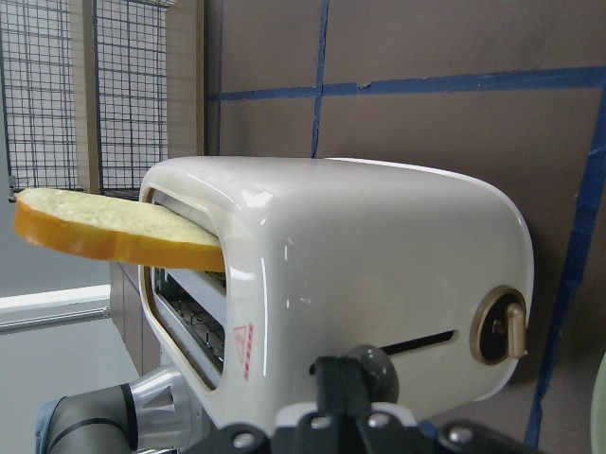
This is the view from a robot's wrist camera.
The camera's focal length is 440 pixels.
Question: The spot at pixel 256,77 and the grey lever knob at pixel 371,364: which one is nearer to the camera?
Answer: grey lever knob at pixel 371,364

Question: Quick one: how much further out is the spot at pixel 192,160 than the spot at pixel 148,230, in mm? Leave out the unit.
Answer: 70

Question: Estimate the true distance between the spot at pixel 148,230 and the grey lever knob at pixel 371,364. Use mm. Leave out the unit.
Answer: 117

Question: Work out how far the spot at pixel 245,345 is from the camera's viewpoint. Use mm. Leave out the unit.
Answer: 174

